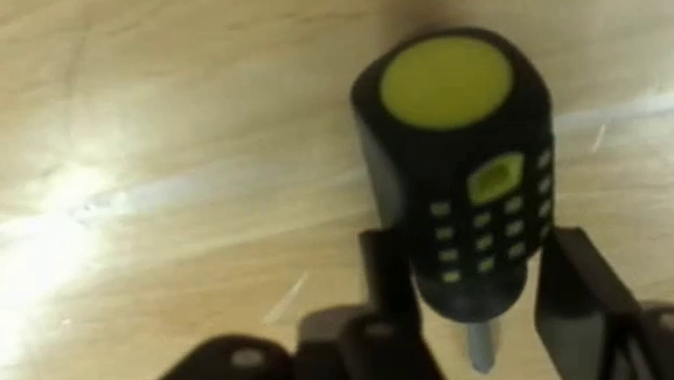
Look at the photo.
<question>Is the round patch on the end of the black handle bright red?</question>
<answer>No, the round patch on the end of the handle is yellow.</answer>
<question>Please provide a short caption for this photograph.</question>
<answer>Gripper around a stubby black-and-yellow screwdriver</answer>
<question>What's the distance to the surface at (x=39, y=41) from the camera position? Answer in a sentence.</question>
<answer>The image puts the surface at (x=39, y=41) at a depth of 18.1 cm.</answer>
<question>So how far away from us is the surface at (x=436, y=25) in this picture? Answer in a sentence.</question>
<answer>The distance between the camera and the surface at (x=436, y=25) comes out to 18.4 cm.</answer>
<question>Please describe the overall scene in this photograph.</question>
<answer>A black gripper is positioned around a short, thick-handled tool with a metal shaft, above a pale wood-grain surface. The tool's handle is black with yellow markings. Bright light reflects off the surface at the left, and the image is somewhat blurry.</answer>
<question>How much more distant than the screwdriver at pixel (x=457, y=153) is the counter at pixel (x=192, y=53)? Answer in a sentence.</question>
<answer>Depth-wise, the counter at pixel (x=192, y=53) exceeds the screwdriver at pixel (x=457, y=153) by 3.5 cm.</answer>
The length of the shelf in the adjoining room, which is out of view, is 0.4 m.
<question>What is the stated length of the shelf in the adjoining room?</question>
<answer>The stated length of the shelf is 0.4 m.</answer>
